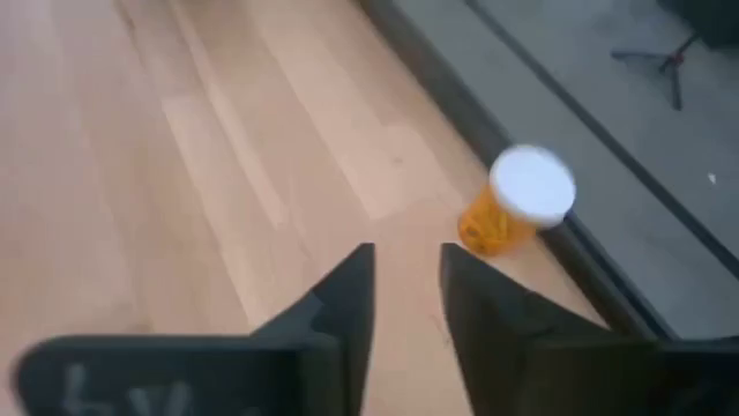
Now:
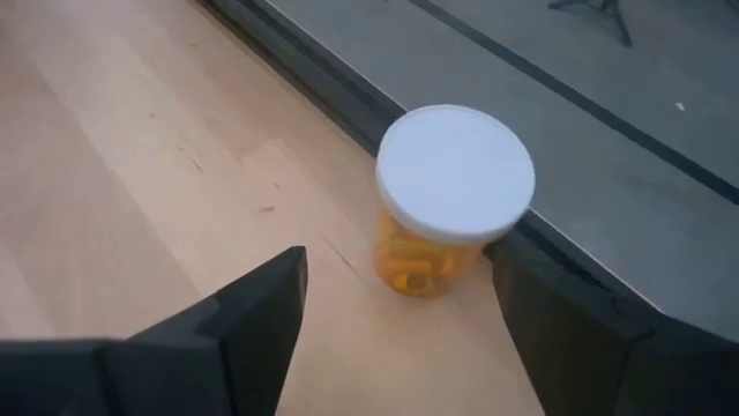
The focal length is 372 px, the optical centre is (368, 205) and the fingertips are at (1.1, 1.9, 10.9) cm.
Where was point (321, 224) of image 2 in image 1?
[433, 181]
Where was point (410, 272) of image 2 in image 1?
[481, 233]
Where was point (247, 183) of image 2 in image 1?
[388, 142]
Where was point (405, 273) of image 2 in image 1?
[477, 233]
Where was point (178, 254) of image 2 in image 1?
[345, 172]
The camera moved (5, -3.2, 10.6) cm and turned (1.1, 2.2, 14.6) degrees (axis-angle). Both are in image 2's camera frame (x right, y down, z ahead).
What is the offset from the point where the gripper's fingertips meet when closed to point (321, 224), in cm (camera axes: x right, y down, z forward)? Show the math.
In image 1: (433, 181)
Lens distortion: small
Corrected for the turn = (433, 181) rotated by (-1.1, -2.2, -14.6) degrees = (411, 175)
Disparity in x = 411 - 321 = 90 px
Pixels from centre = 411 - 368 = 43 px
Depth = (focal length × move right - pixels from centre × move ahead) / disparity = (372 × 5 - 43 × 10.6) / 90 = (1860 - 455.8) / 90 = 1404.2 / 90 = 15.6 cm
Right of the camera = (x - centre x) × depth / focal length = (321 - 368) × 15.6 / 372 = -2.0 cm
Down from the camera = (y - centre y) × depth / focal length = (224 - 205) × 15.6 / 372 = 0.8 cm
Offset = (right, down, depth) - fingertips = (-2.0, 0.8, 15.6) - (1.1, 1.9, 10.9) = (-3.1, -1.1, 4.7) cm
Between the fingers? no
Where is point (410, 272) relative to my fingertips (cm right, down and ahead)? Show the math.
In image 1: (481, 233)
Lens distortion: small
Corrected for the turn = (481, 233) rotated by (-1.1, -2.2, -14.6) degrees = (470, 212)
Disparity in x = 470 - 410 = 60 px
Pixels from centre = 470 - 368 = 102 px
Depth = (focal length × move right - pixels from centre × move ahead) / disparity = (372 × 5 - 102 × 10.6) / 60 = (1860 - 1081.2) / 60 = 778.8 / 60 = 13.0 cm
Right of the camera = (x - centre x) × depth / focal length = (410 - 368) × 13.0 / 372 = 1.5 cm
Down from the camera = (y - centre y) × depth / focal length = (272 - 205) × 13.0 / 372 = 2.3 cm
Offset = (right, down, depth) - fingertips = (1.5, 2.3, 13.0) - (1.1, 1.9, 10.9) = (0.4, 0.4, 2.1) cm
Between the fingers? no
